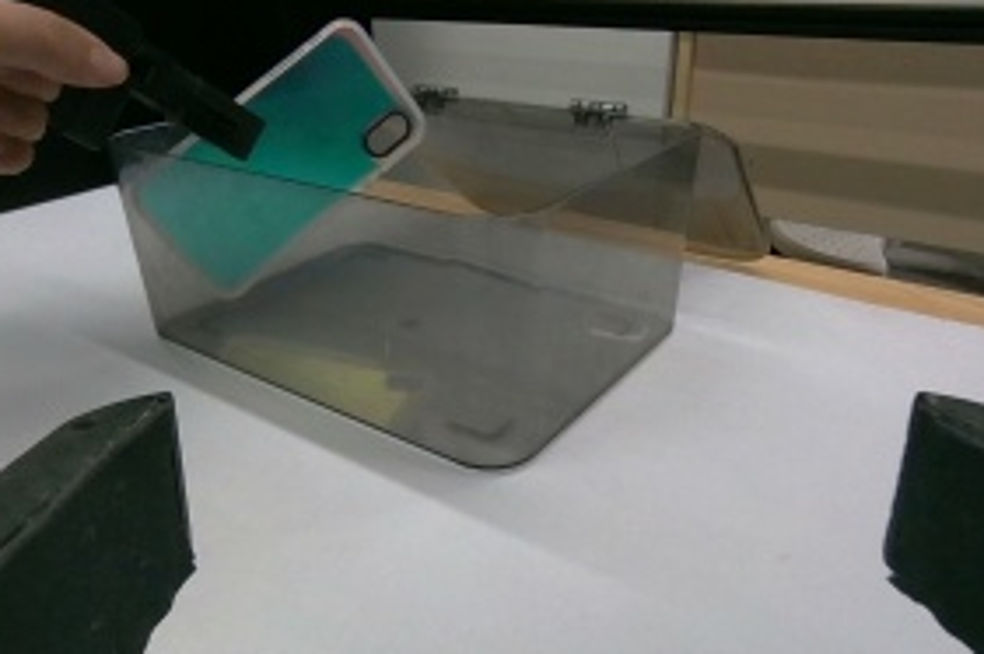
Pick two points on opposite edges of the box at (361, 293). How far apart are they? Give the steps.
True span ~ 25.2 cm
Opposite edges: (154, 314), (680, 262)
Apparent span = sqrt((680 - 154)**2 + (314 - 262)**2) = 529 px
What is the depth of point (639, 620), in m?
0.219
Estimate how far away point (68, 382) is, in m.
0.348
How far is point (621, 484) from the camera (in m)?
0.275
